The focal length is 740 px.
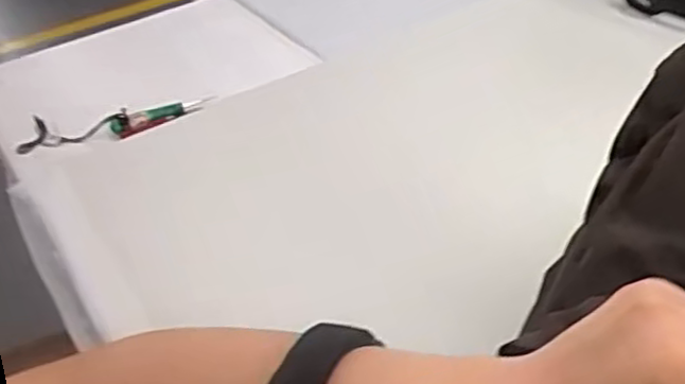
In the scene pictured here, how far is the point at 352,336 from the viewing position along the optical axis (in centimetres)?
30.4

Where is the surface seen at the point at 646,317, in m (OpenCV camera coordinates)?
(0.092, 0.038, 0.222)

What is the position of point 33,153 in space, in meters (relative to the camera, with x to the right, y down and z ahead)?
(-0.347, -0.043, 0.833)

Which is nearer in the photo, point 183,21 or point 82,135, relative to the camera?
point 82,135

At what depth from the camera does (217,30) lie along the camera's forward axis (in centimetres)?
108.3

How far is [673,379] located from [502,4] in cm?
90.3

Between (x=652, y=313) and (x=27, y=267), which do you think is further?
(x=27, y=267)

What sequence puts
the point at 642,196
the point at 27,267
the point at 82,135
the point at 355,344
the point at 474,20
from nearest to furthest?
the point at 355,344 < the point at 642,196 < the point at 82,135 < the point at 474,20 < the point at 27,267

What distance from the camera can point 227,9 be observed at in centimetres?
108.1

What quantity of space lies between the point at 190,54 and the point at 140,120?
0.273 metres

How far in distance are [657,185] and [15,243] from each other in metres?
1.319

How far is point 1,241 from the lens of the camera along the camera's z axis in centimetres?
142.0

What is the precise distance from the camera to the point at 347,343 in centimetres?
30.1

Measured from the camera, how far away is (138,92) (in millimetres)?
1140

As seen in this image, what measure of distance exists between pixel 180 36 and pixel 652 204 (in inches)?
34.16

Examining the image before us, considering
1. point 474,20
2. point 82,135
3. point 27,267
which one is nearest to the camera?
point 82,135

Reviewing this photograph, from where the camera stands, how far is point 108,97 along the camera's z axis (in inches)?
44.88

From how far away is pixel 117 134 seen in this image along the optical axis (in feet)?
2.810

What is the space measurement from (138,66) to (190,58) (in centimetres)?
7.8

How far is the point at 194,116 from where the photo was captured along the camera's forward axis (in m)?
0.839

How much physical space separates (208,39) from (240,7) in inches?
2.60

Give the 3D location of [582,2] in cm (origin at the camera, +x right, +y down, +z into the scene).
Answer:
(32.2, -25.4, 98.5)
